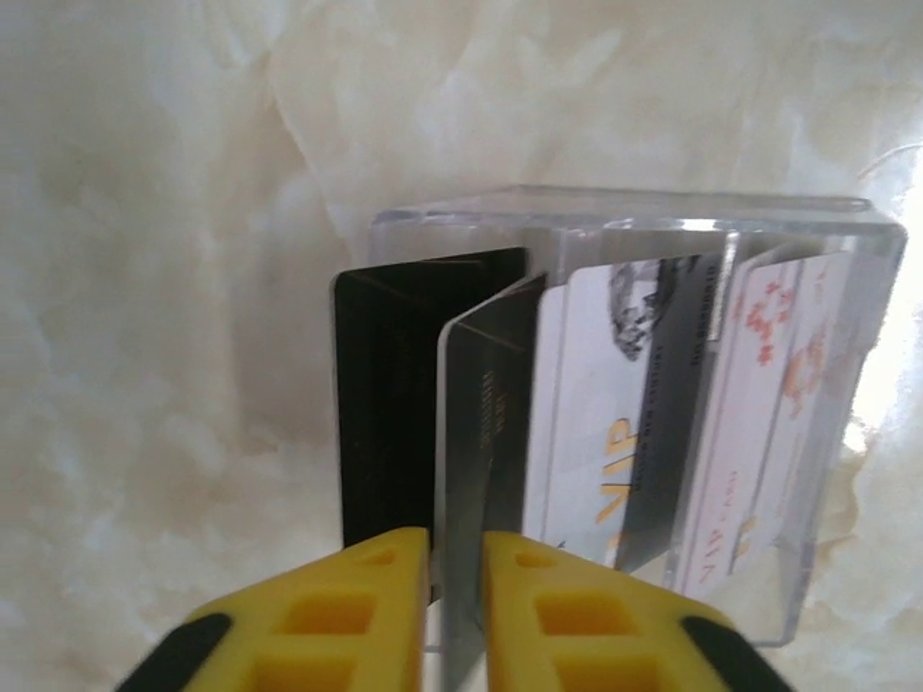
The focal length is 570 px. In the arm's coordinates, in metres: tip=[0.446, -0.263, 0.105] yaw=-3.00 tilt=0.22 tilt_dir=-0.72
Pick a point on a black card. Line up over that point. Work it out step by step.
Black card: at (382, 389)
Going straight down, the gripper lands at: (456, 557)
Error right in the picture ~ -0.016 m
Error up in the picture ~ 0.023 m
Picture right, in the arm's axes = (cos(yaw), sin(yaw)) = (cos(-3.00), sin(-3.00)) = (-0.990, -0.141)
Picture up, in the arm's axes = (-sin(yaw), cos(yaw)) = (0.141, -0.990)
Move = error right * picture right + error up * picture up = -0.016 * (-0.990, -0.141) + 0.023 * (0.141, -0.990) = (0.019, -0.021) m
Target = tip + move = (0.446, -0.263) + (0.019, -0.021) = (0.465, -0.284) m
Length of the move = sqrt(0.019**2 + (-0.021)**2) = 0.028 m
Lined up to begin with (within 0.02 m)? 0.028 >= 0.02, so no
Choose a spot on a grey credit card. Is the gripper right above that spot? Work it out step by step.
Grey credit card: at (488, 418)
Going straight down, the gripper lands at: (456, 557)
Error right in the picture ~ 0.004 m
Error up in the picture ~ 0.022 m
Picture right, in the arm's axes = (cos(yaw), sin(yaw)) = (cos(-3.00), sin(-3.00)) = (-0.990, -0.141)
Picture up, in the arm's axes = (-sin(yaw), cos(yaw)) = (0.141, -0.990)
Move = error right * picture right + error up * picture up = 0.004 * (-0.990, -0.141) + 0.022 * (0.141, -0.990) = (-0.001, -0.022) m
Target = tip + move = (0.446, -0.263) + (-0.001, -0.022) = (0.445, -0.285) m
Length of the move = sqrt((-0.001)**2 + (-0.022)**2) = 0.022 m
Lined up (within 0.02 m)? 0.022 >= 0.02, so no
